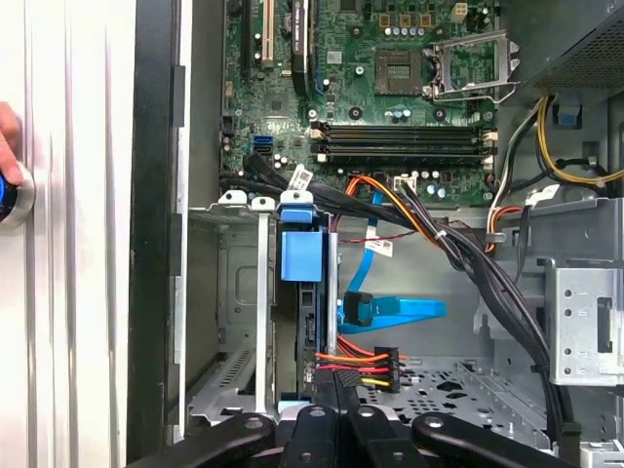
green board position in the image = (391, 107)
